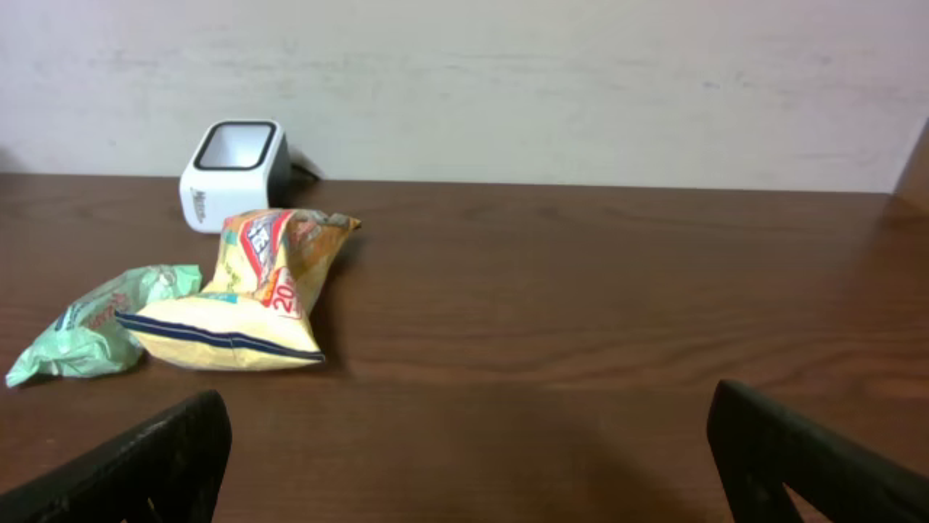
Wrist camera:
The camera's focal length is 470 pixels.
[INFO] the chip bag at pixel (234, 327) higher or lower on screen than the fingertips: higher
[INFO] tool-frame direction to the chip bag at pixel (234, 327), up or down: down
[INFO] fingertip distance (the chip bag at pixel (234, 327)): 23.8 cm
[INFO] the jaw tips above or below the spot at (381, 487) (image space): above
